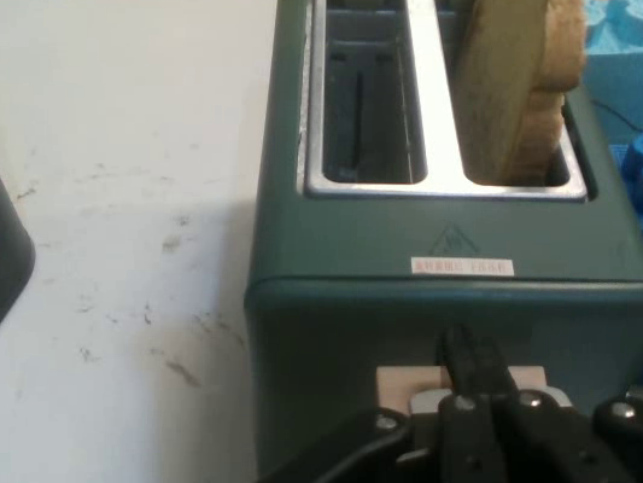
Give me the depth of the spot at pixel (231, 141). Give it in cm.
around 51.7 centimetres
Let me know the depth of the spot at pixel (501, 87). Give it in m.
around 0.283 metres
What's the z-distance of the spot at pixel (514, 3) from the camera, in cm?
around 28.0 centimetres
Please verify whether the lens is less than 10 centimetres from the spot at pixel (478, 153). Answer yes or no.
no
